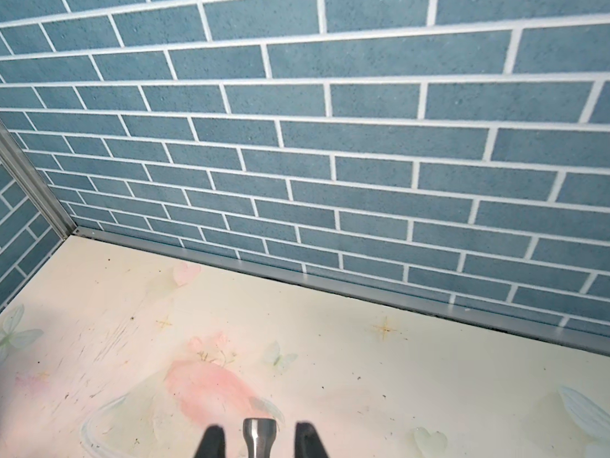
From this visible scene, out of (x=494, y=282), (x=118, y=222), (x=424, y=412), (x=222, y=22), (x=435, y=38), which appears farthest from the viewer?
(x=118, y=222)

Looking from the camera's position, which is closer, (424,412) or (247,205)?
(424,412)

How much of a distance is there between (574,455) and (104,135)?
69.3 cm

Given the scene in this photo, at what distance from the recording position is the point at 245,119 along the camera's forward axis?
44.9 centimetres

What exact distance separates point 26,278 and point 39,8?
52.7cm

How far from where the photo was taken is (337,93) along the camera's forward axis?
0.39 metres

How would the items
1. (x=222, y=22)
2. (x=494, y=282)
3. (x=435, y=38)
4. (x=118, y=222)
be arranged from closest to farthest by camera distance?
(x=435, y=38) < (x=222, y=22) < (x=494, y=282) < (x=118, y=222)

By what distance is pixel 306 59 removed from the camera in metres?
0.38

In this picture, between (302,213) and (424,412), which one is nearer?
(424,412)

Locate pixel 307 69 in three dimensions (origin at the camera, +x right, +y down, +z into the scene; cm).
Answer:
(0.0, -15.1, 38.4)

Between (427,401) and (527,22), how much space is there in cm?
36.9

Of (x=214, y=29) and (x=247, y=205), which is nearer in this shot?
(x=214, y=29)

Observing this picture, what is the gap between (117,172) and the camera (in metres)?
0.60

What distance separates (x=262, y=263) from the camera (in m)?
0.64

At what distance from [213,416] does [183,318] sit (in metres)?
0.16

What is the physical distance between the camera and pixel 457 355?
0.50m

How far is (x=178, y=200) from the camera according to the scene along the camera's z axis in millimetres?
600

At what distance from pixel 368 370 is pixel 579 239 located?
0.864 ft

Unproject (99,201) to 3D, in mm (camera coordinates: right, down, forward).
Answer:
(-404, -51, 680)

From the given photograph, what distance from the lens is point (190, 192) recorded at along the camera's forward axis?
576mm

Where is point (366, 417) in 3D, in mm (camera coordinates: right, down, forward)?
(68, 206, 456)

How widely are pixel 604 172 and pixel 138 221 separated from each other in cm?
66.6

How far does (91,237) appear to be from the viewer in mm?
734
